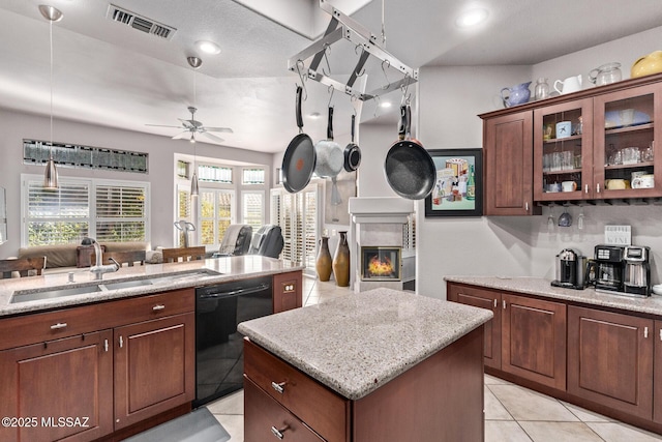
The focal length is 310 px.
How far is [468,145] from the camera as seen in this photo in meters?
2.95

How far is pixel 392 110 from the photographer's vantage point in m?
4.16

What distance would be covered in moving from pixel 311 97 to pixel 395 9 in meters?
2.11

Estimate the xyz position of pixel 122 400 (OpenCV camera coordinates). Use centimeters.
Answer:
(-128, 110, 188)

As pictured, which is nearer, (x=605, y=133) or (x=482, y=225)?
(x=605, y=133)

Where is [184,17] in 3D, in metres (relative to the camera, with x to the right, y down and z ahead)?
(-1.03, -1.44, 2.16)

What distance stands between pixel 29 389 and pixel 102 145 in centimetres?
521

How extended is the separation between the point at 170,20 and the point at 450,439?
3036mm

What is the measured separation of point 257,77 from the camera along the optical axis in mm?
3350

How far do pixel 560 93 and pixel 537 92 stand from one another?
0.16 m

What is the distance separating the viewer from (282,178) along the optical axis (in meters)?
1.60

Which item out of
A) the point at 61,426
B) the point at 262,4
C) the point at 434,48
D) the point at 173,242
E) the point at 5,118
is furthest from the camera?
the point at 173,242

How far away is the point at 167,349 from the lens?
6.78ft

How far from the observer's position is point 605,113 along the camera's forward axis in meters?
2.24

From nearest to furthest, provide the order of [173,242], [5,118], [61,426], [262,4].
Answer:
[61,426] < [262,4] < [5,118] < [173,242]

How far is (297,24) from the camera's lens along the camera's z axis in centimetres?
234

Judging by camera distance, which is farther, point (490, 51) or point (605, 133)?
point (490, 51)

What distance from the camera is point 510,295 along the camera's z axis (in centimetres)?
248

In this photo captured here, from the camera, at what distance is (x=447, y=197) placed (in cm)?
298

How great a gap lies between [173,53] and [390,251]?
363cm

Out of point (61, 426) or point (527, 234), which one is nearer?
point (61, 426)

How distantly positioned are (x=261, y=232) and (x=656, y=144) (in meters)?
4.91

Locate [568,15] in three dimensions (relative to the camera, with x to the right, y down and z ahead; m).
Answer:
(1.67, -1.45, 2.16)
